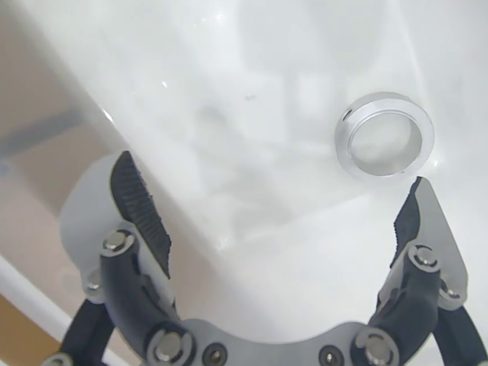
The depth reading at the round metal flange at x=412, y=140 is 14.9 centimetres.
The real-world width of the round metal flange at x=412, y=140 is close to 4.9 centimetres.
